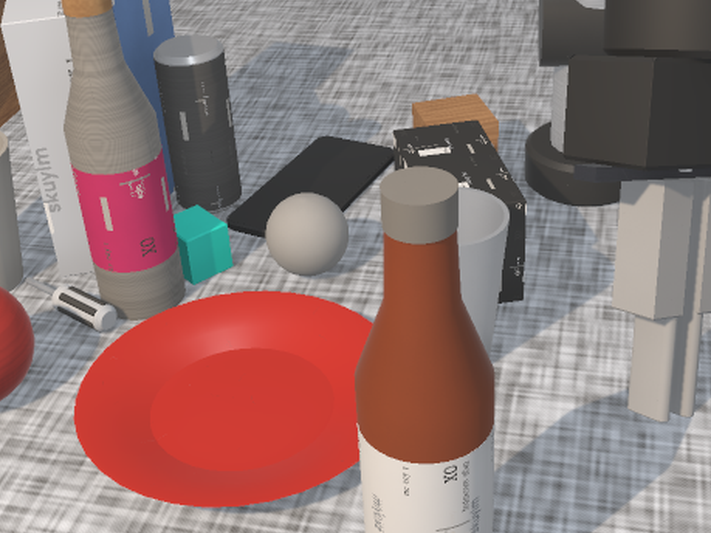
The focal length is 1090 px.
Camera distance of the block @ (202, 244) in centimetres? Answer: I'd estimate 76.8 cm.
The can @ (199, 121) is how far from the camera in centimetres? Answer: About 81.4 cm from the camera.
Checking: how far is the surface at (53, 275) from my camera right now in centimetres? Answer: Its depth is about 80.2 cm.
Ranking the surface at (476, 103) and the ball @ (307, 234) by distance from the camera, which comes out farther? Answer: Probably the surface at (476, 103).
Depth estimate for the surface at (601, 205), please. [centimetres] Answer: Roughly 83.8 cm.
